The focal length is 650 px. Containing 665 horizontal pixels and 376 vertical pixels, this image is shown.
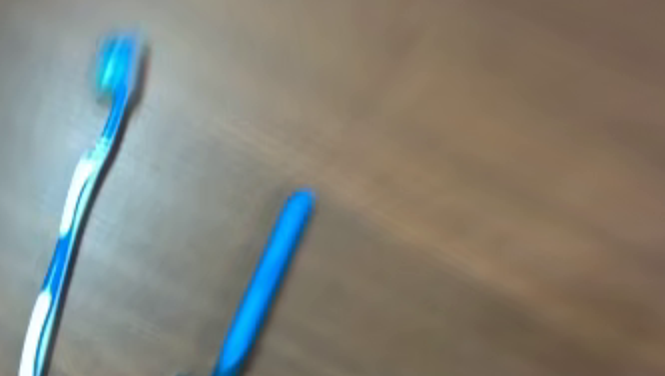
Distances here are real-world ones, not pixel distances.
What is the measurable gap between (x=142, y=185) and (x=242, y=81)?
0.075m

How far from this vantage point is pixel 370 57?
35.0 centimetres

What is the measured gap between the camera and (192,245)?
1.032 ft

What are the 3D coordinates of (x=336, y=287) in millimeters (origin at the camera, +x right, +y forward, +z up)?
(1, 318, -48)

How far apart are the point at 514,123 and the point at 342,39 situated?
9.7 centimetres

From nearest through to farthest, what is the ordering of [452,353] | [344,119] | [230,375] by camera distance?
1. [230,375]
2. [452,353]
3. [344,119]

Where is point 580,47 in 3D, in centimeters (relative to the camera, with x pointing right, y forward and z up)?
(12.5, 36.4, 7.2)

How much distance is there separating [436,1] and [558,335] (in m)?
0.180

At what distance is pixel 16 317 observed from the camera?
29.5 cm

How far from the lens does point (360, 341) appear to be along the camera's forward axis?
31.3cm

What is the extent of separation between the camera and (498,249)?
0.332 m

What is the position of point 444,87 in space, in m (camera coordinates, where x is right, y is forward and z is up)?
(0.055, 0.350, 0.051)

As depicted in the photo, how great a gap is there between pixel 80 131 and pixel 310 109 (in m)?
0.119

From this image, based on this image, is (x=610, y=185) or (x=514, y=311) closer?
(x=514, y=311)

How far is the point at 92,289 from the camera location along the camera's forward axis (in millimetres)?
303

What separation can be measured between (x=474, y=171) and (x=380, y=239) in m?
0.059

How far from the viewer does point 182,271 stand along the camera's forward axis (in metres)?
0.311

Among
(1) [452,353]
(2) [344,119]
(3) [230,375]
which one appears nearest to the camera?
(3) [230,375]

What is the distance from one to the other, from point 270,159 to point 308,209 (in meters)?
0.032

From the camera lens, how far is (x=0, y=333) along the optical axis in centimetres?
29.3

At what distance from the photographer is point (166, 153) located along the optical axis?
1.064 feet

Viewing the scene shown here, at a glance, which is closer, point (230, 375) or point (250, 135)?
point (230, 375)

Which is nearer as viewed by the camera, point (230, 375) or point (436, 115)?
point (230, 375)
